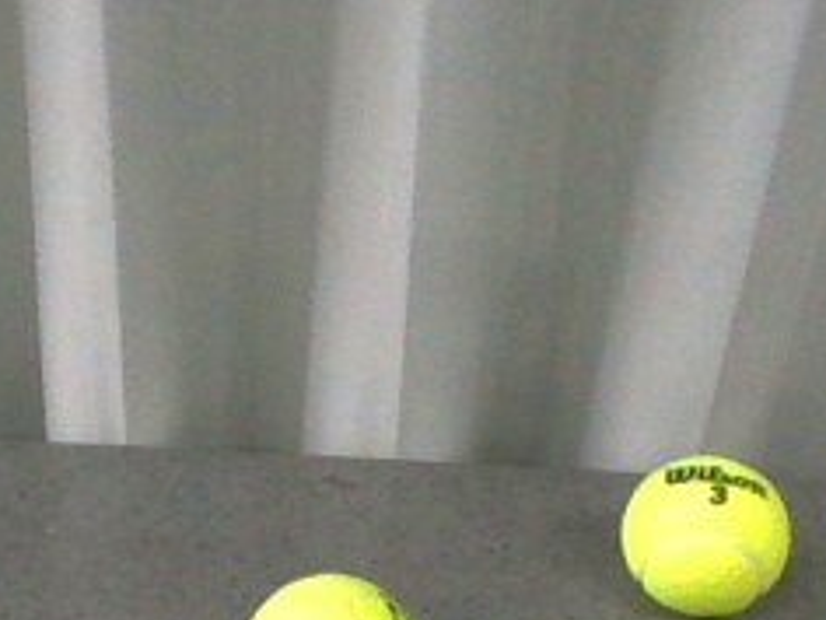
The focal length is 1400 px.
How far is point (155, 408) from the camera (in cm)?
70.3
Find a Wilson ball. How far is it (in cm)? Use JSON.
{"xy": [705, 516], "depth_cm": 57.5}
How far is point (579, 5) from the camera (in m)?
0.606
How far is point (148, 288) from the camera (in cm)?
66.3
